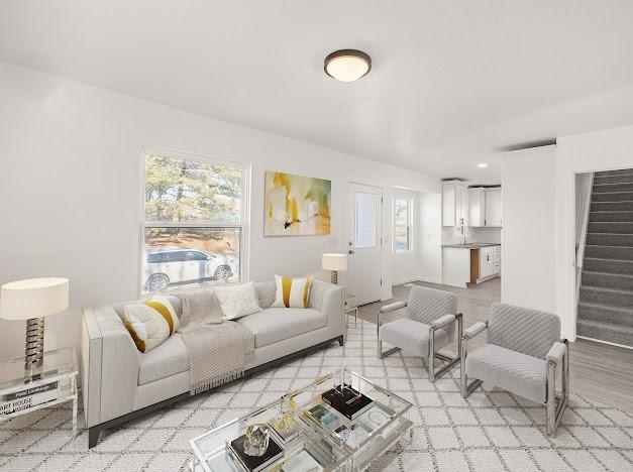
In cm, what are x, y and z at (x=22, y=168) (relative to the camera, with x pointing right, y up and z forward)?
(-228, 52, 229)

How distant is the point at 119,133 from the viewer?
271 centimetres

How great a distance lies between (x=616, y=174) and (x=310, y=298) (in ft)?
20.7

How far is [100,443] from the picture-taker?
1887 mm

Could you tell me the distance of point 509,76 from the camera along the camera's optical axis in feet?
7.53

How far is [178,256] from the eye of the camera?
316cm

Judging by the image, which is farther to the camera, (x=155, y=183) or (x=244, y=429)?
(x=155, y=183)

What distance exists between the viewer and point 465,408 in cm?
226

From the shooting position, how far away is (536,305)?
4.01 metres

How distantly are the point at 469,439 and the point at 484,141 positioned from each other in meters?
3.56

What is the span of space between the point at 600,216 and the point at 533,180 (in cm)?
205

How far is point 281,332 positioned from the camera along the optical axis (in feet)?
9.29

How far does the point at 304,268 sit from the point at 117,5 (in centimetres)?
324

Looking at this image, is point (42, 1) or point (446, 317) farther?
point (446, 317)

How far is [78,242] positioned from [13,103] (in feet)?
3.74

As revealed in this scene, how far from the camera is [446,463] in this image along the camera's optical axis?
1756mm

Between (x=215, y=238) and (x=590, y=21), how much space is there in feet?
11.4

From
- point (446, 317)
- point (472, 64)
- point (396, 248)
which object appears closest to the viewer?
point (472, 64)

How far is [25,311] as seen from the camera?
1820 mm

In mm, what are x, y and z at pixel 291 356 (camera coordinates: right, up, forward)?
(-253, -1208, 2945)

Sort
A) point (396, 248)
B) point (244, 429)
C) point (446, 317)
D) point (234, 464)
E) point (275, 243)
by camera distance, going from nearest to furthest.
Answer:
1. point (234, 464)
2. point (244, 429)
3. point (446, 317)
4. point (275, 243)
5. point (396, 248)

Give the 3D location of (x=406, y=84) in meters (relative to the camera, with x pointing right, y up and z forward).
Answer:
(0.75, 1.27, 2.45)

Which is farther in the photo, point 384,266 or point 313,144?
point 384,266
